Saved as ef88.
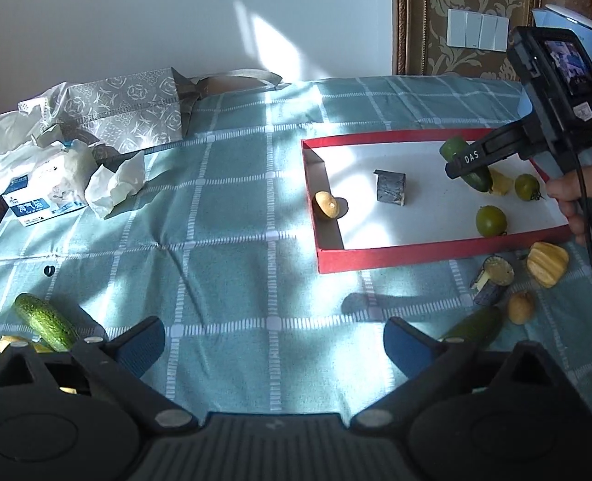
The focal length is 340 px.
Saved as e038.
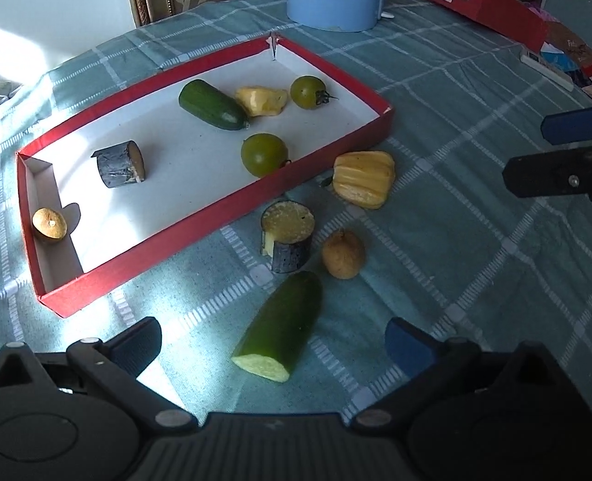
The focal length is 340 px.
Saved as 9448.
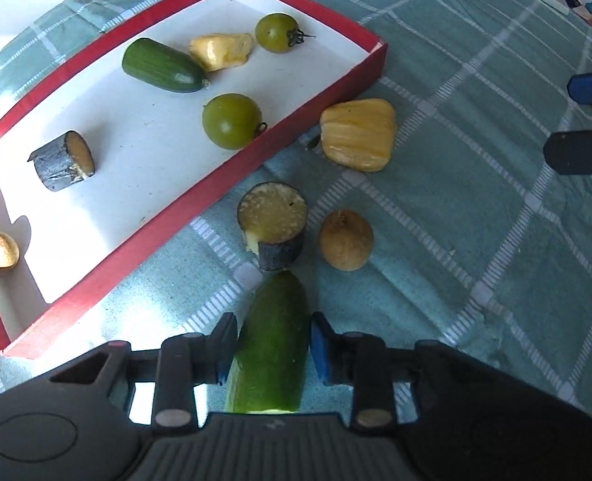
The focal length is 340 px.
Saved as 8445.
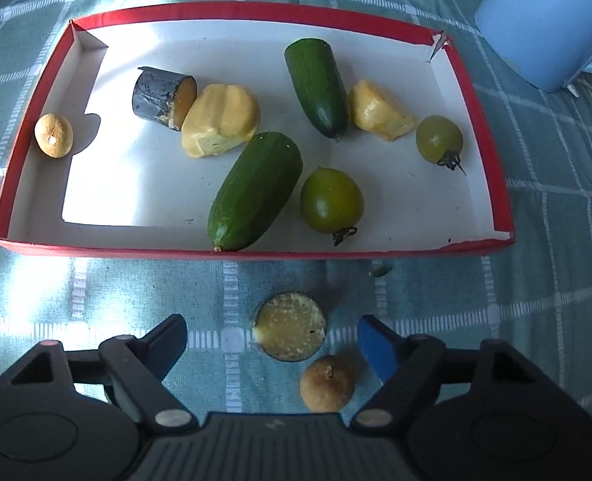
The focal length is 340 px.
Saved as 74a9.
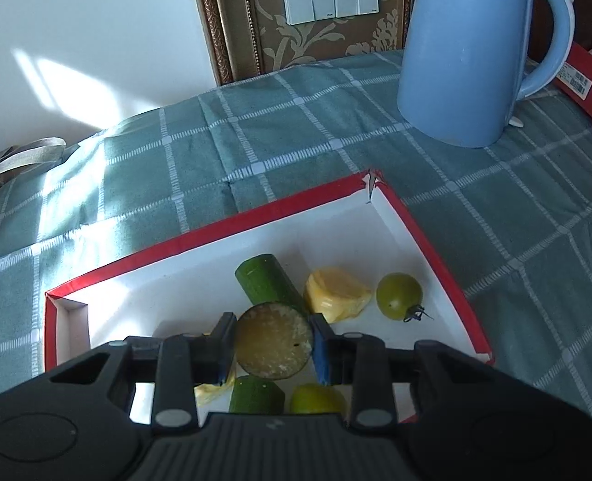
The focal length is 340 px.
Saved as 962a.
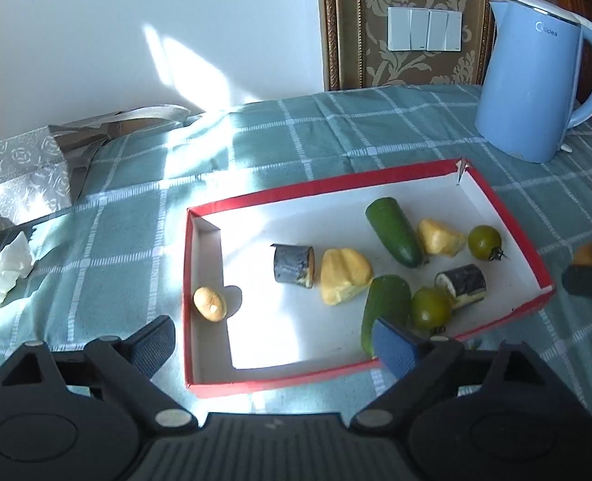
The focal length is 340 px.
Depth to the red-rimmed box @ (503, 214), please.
30.5 centimeters or so.
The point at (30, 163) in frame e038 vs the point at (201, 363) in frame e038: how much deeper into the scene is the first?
By about 6.7 centimeters.
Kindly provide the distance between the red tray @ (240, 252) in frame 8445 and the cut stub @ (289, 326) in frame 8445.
The distance is about 4.2 centimeters.
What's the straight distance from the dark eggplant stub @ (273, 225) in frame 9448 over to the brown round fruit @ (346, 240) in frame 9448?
Straight line: 3.7 centimeters.
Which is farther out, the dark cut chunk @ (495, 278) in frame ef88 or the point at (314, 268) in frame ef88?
That would be the point at (314, 268) in frame ef88.
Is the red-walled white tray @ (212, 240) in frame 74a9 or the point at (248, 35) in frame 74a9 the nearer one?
The nearer one is the red-walled white tray @ (212, 240) in frame 74a9.
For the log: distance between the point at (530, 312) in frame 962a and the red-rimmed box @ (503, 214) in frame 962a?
About 10.5 centimeters, straight-line.
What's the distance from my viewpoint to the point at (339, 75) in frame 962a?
Depth: 57.9 centimeters.
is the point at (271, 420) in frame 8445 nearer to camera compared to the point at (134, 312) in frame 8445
Yes
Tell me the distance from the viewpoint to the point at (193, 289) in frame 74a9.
Its depth is about 27.1 centimeters.
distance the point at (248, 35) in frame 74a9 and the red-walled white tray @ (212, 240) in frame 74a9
roughly 36.0 centimeters
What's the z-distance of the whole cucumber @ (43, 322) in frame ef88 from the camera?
I'd say 26.3 centimeters.
